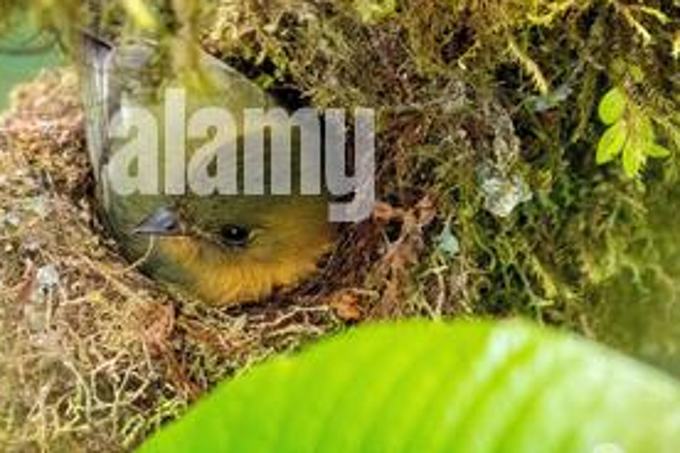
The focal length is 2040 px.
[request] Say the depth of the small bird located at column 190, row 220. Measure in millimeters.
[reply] 326
